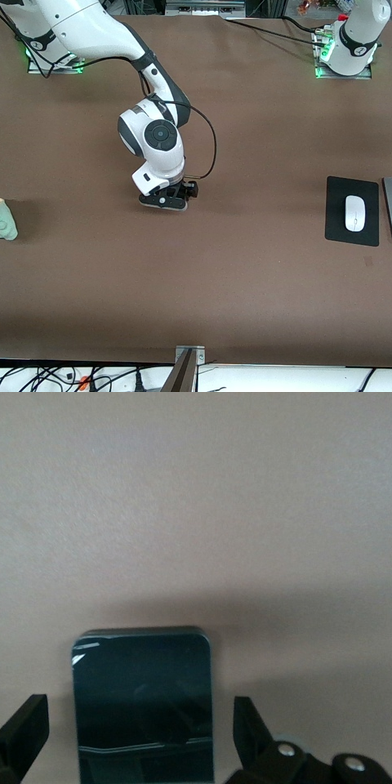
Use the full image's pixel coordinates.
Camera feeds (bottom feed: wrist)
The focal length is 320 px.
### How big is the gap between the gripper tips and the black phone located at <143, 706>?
3 mm

